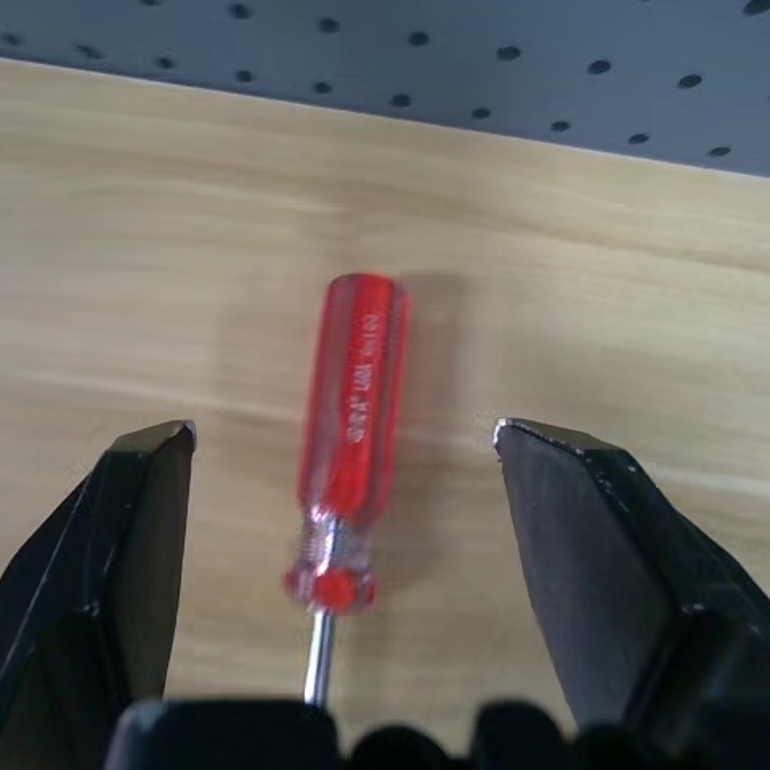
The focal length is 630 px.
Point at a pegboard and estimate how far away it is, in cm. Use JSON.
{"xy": [679, 81], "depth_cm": 16.7}
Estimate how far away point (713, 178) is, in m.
0.196
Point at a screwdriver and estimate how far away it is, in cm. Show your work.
Position in the image: (358, 360)
Endpoints: (298, 483), (387, 495)
Apparent span = sqrt((387 - 298)^2 + (495 - 483)^2) = 90 px
Real span ≈ 2.3 cm
Depth = focal length * real span / apparent span = 630 * 2.3 / 90 = 16.1 cm
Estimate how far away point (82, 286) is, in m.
0.188
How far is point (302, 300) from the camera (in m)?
0.187
